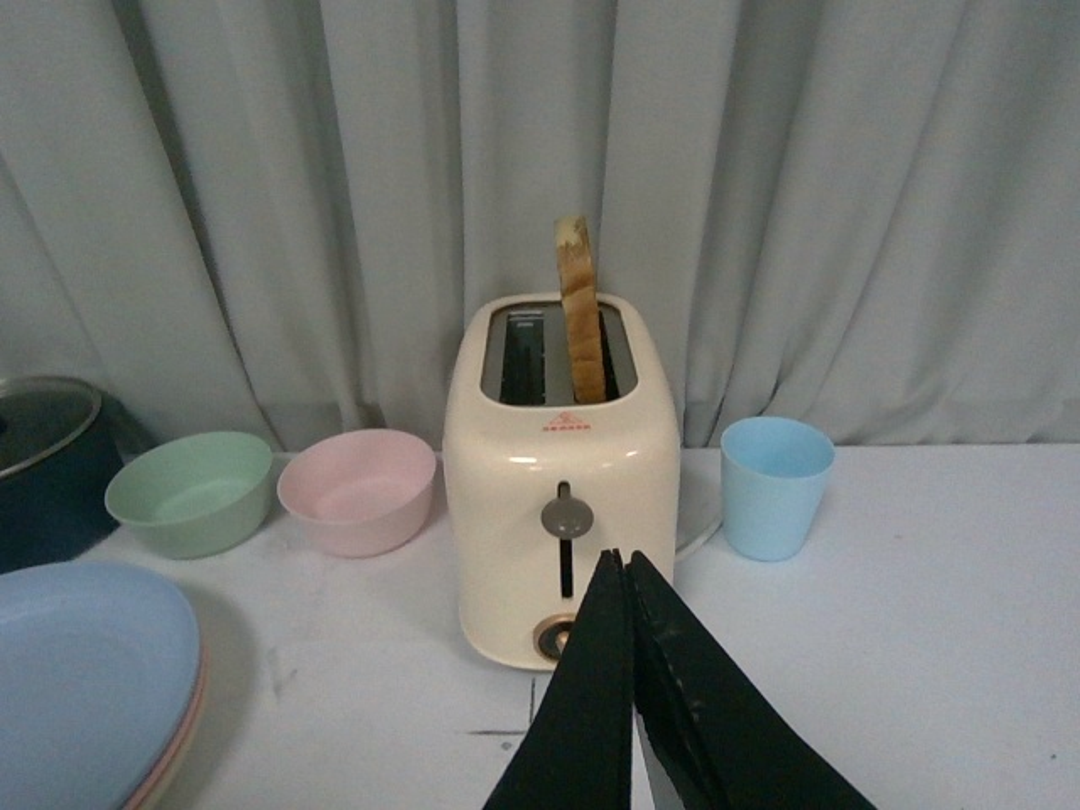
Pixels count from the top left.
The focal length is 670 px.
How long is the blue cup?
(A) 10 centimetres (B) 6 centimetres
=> A
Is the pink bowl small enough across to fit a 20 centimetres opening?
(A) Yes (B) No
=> A
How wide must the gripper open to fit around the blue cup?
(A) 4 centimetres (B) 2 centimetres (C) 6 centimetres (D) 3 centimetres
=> C
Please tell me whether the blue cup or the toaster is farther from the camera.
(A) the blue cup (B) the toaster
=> A
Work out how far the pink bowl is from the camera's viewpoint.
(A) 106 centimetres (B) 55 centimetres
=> B
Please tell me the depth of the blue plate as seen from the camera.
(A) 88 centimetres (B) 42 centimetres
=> B
